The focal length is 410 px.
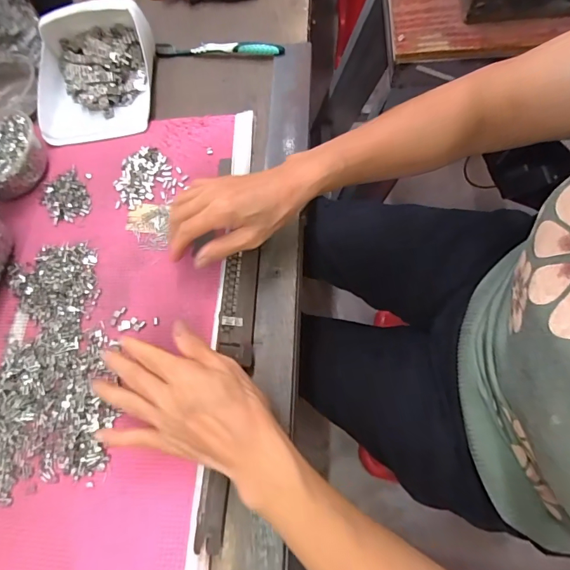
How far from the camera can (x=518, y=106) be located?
0.346 m

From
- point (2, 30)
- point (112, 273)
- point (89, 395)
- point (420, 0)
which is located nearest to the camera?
point (89, 395)

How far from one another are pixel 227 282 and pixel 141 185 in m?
0.167

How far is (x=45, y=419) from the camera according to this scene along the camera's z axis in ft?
1.260

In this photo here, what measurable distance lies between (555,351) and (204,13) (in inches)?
23.37

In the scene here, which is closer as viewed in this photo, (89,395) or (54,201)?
(89,395)

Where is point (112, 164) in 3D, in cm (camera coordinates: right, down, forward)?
(-21.8, -15.1, 47.4)

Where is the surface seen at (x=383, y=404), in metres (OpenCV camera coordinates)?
(0.127, 0.154, 0.587)

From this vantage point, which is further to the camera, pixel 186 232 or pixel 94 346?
pixel 94 346

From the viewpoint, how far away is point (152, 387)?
331mm

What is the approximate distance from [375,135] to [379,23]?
532mm

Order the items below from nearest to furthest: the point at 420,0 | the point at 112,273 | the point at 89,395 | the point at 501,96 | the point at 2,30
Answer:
the point at 501,96 < the point at 89,395 < the point at 112,273 < the point at 2,30 < the point at 420,0

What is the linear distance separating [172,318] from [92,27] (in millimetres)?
422

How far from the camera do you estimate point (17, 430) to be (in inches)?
15.09

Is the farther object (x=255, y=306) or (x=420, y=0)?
(x=420, y=0)

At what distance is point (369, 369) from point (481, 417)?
0.168 meters

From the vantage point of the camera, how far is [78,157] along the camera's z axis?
478mm

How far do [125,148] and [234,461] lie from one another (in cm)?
37.8

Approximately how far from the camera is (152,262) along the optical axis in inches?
16.91

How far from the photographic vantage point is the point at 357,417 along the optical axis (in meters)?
0.589

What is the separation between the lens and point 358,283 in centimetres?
60.6

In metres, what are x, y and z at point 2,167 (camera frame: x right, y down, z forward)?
(-0.329, -0.136, 0.425)

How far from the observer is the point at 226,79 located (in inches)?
19.89
